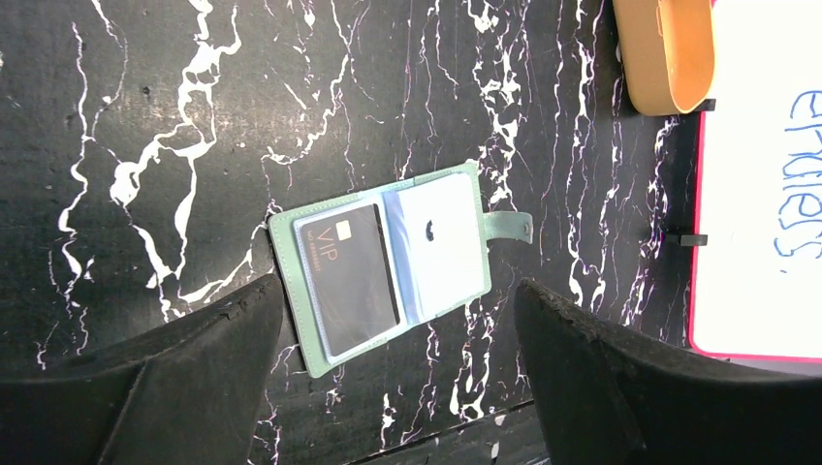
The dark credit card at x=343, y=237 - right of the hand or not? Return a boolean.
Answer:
False
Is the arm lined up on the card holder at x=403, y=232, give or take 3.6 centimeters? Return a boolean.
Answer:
False
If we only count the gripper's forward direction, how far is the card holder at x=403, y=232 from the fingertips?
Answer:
0.096 meters from the fingertips.
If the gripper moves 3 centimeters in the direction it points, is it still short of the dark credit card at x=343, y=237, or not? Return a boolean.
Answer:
True
